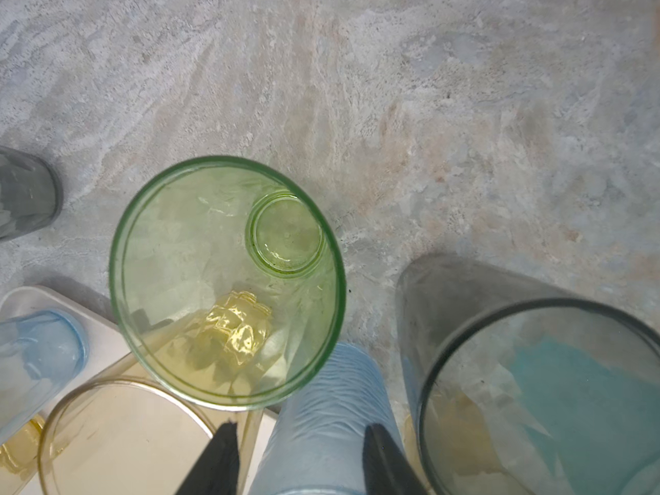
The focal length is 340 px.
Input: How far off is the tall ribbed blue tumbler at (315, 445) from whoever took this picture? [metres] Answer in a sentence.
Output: From the lens, the tall ribbed blue tumbler at (315, 445) is about 0.146 metres away.
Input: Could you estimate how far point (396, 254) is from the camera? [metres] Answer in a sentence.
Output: Point (396, 254) is at a depth of 0.253 metres.
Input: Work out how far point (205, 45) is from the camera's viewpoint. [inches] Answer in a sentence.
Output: Along the camera's viewing axis, point (205, 45) is 9.4 inches out.
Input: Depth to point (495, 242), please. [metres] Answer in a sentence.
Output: The camera is separated from point (495, 242) by 0.249 metres.
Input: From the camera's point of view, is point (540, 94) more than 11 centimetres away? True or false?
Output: true
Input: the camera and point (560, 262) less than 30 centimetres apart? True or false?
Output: true
